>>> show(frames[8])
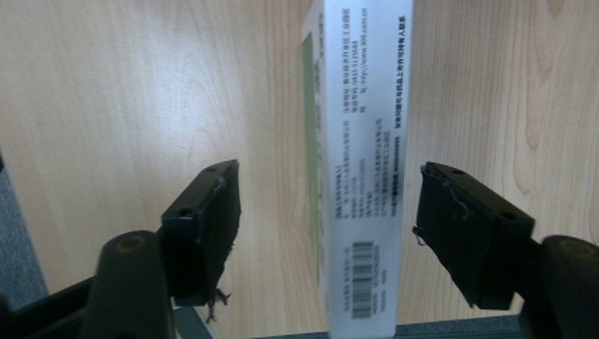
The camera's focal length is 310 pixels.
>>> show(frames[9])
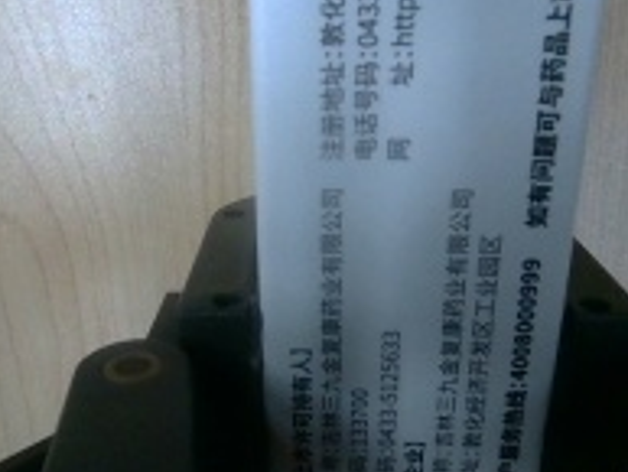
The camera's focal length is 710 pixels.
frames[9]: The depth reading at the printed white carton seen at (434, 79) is 5.7 centimetres.
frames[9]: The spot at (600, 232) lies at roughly 16.5 centimetres from the camera.
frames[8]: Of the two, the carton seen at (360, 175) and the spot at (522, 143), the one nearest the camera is the carton seen at (360, 175).
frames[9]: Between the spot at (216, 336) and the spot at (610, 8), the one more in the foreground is the spot at (216, 336).
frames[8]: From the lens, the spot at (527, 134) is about 21.0 centimetres away.
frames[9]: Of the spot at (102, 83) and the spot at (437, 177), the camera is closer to the spot at (437, 177).
